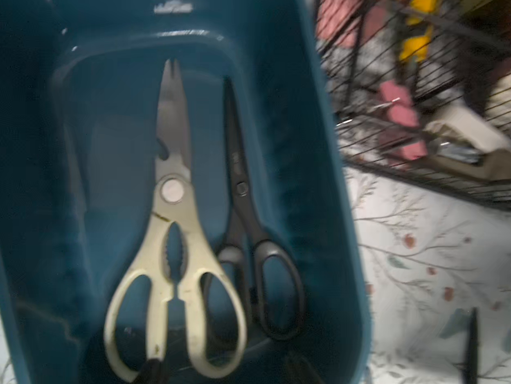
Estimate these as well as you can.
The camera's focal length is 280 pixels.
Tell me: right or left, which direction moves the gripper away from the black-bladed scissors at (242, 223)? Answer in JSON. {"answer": "left"}
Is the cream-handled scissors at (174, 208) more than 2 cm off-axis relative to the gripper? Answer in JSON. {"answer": true}
